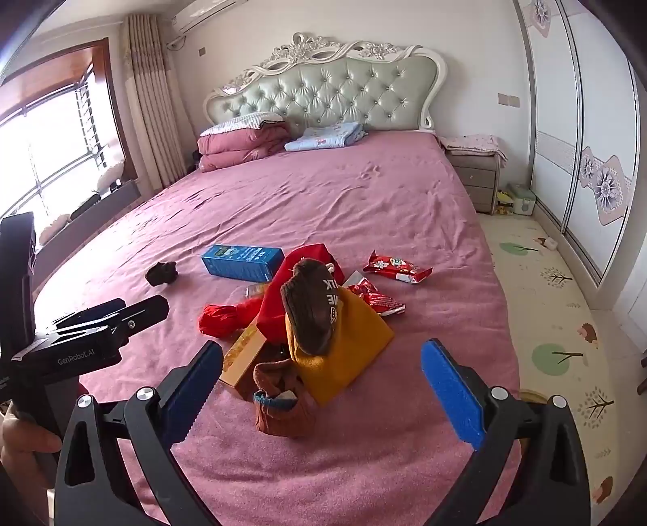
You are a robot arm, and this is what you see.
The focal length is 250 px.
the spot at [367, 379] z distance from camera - 25.3 centimeters
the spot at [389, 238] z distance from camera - 47.5 centimeters
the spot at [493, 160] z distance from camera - 124.4 centimeters
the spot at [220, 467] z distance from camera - 17.8 centimeters
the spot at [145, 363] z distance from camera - 31.0 centimeters
